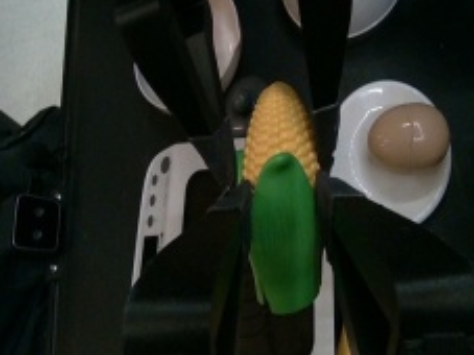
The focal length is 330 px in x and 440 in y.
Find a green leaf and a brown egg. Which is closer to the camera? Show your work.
Green leaf: at (285, 243), depth: about 13.5 cm
Brown egg: at (410, 138), depth: about 23.3 cm
Compare the depths: 13.5 < 23.3
Closer: green leaf
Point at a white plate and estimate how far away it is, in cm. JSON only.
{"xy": [397, 184], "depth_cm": 25.4}
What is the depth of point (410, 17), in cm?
29.3
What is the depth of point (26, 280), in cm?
48.7
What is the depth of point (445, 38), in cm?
28.0
